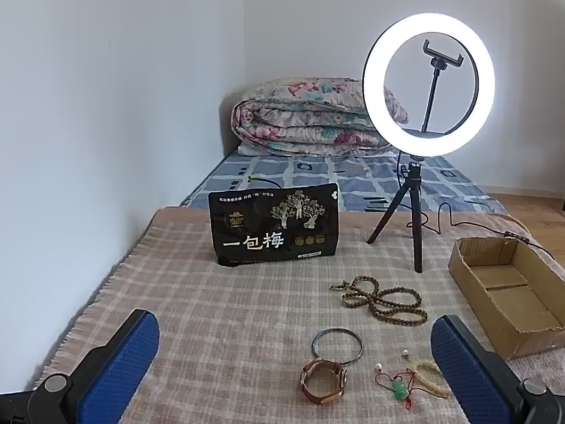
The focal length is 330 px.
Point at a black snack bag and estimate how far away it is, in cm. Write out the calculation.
Location: (275, 229)
Edges: (211, 230), (338, 220)
Size in the image = √((338 - 211)² + (230 - 220)²) = 127 px
Physical size ≈ 23.8 cm
Depth = focal length × physical size / size in the image = 330 × 23.8 / 127 = 61.8 cm
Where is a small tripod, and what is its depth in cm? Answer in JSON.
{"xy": [419, 215], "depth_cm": 59.6}
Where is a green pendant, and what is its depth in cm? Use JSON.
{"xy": [398, 389], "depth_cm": 35.4}
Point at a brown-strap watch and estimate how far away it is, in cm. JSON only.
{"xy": [323, 381], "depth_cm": 37.6}
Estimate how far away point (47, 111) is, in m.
0.38
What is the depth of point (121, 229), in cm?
62.4
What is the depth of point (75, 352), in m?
0.38
